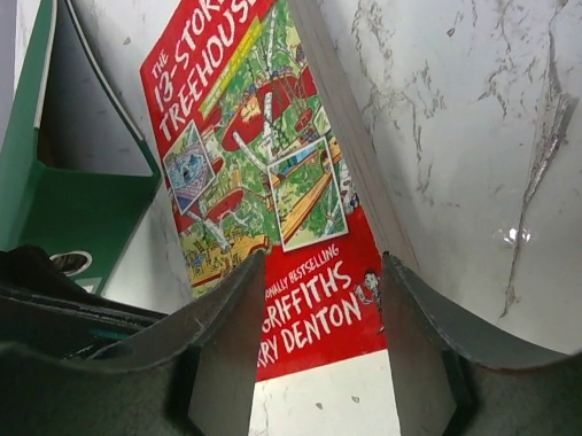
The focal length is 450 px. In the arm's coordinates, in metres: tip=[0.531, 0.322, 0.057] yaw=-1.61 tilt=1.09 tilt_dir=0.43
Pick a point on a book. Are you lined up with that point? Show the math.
Book: at (265, 150)
Spot straight below the gripper: (354, 259)
Gap right in the picture ≈ -0.049 m
Gap up in the picture ≈ 0.045 m
Picture right, in the arm's axes = (cos(yaw), sin(yaw)) = (cos(-1.61), sin(-1.61)) = (-0.039, -0.999)
Picture up, in the arm's axes = (-sin(yaw), cos(yaw)) = (0.999, -0.039)
Move = gap right × picture right + gap up × picture up = -0.049 × (-0.039, -0.999) + 0.045 × (0.999, -0.039) = (0.047, 0.047) m
Goal = tip + move = (0.531, 0.322) + (0.047, 0.047) = (0.578, 0.369) m
Length of the move = √(0.047² + 0.047²) = 0.066 m
Lined up (within 0.02 m)? 0.066 ≥ 0.02, so no
